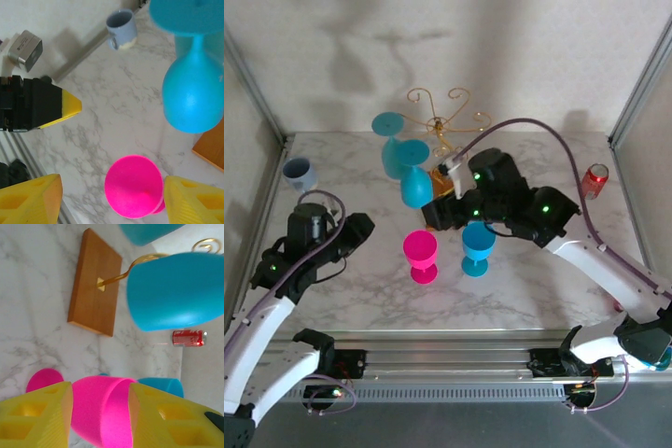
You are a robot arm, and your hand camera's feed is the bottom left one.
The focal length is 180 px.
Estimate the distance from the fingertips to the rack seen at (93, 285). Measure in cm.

About 32.1 centimetres.

